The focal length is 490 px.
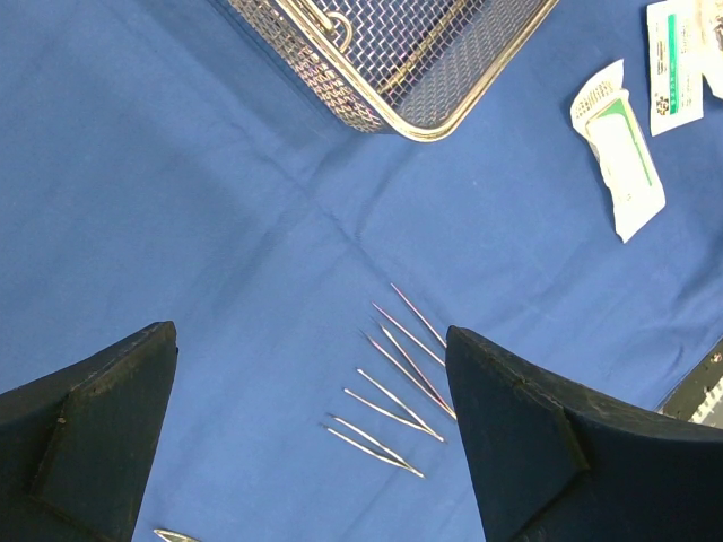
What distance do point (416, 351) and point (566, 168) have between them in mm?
172

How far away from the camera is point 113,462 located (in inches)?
3.90

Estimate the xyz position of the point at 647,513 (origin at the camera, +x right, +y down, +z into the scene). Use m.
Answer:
(0.036, 0.030, 0.064)

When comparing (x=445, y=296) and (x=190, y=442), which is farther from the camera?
(x=445, y=296)

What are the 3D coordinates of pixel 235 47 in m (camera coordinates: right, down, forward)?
(-0.067, -0.119, 0.254)

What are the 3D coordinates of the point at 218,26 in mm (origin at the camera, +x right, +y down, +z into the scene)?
(-75, -128, 248)

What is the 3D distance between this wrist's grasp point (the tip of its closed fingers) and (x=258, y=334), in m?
0.152

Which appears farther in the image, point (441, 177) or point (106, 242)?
point (441, 177)

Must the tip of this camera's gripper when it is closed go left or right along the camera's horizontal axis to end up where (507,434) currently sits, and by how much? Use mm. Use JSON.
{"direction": "right", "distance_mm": 46}

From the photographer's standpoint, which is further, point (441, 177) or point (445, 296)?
point (445, 296)

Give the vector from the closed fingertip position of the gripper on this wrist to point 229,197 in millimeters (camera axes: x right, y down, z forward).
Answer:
(-58, -60, 120)

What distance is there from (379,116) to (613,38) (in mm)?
234

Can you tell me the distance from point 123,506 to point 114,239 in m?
0.176

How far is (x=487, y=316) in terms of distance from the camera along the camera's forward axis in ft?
1.194

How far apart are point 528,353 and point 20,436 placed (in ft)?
1.213

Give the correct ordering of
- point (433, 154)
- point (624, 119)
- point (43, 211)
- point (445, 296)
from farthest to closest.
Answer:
point (624, 119)
point (445, 296)
point (433, 154)
point (43, 211)

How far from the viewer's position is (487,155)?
0.335 m

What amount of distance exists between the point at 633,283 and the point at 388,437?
243 millimetres

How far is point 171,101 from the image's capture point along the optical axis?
0.807 ft

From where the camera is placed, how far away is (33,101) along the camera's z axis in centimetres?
22.0

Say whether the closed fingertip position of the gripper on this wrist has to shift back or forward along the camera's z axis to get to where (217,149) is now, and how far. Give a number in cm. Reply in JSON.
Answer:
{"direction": "forward", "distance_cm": 11.2}

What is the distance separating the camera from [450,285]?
0.344m

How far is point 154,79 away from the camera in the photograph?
0.789ft

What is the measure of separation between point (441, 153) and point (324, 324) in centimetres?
13.3

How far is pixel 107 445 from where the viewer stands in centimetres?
9.7

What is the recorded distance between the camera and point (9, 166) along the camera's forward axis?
221mm

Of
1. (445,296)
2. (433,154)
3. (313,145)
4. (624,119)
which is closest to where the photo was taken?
(313,145)
